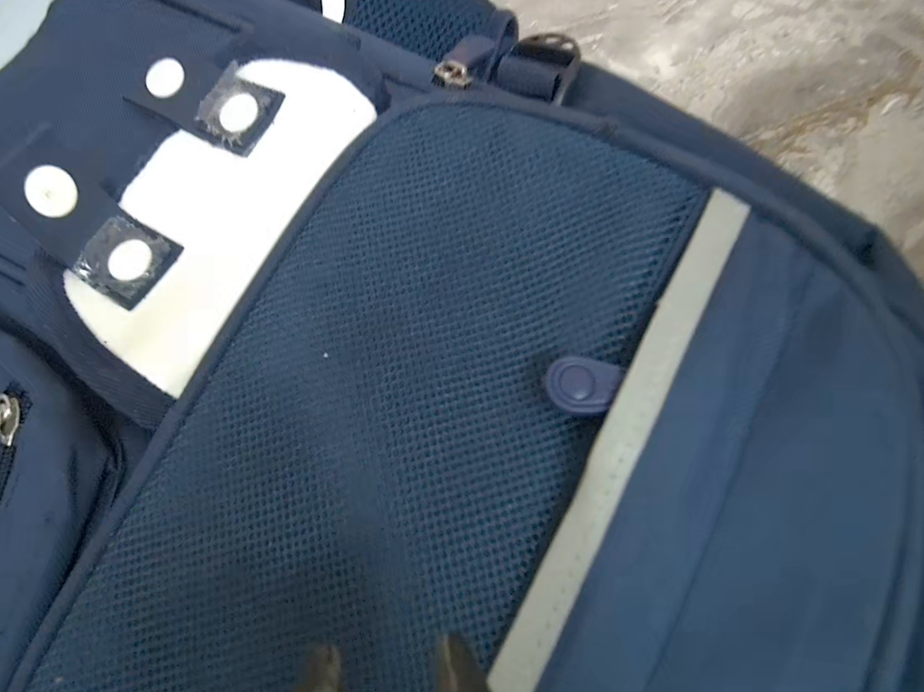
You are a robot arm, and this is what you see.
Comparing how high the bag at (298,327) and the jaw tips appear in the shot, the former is higher.
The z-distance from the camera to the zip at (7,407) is 0.171 m.
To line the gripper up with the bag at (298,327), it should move 0.022 m to the left and 0.023 m up.
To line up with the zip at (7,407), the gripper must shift left.
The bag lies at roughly 0.153 m from the camera.
